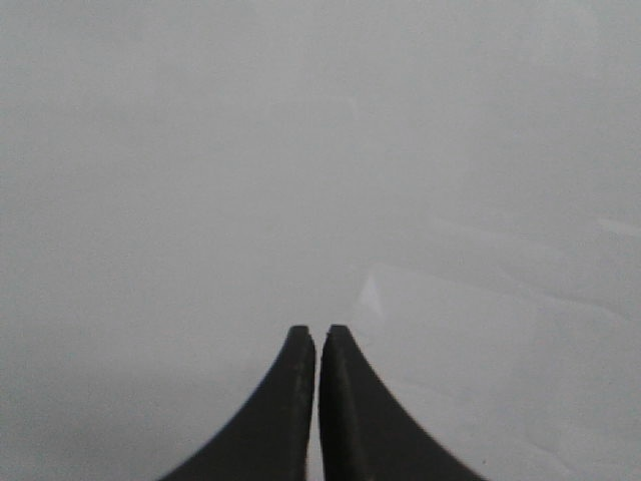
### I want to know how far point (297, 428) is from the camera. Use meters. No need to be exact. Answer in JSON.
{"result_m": 0.07}

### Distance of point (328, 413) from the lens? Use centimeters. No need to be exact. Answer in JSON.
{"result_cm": 10}

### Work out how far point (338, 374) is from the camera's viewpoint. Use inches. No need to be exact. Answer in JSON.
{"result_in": 4}

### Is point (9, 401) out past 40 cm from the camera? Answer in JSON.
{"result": false}

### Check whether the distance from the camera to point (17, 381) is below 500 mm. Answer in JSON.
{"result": true}

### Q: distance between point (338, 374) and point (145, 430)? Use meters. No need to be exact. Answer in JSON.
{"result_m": 0.18}

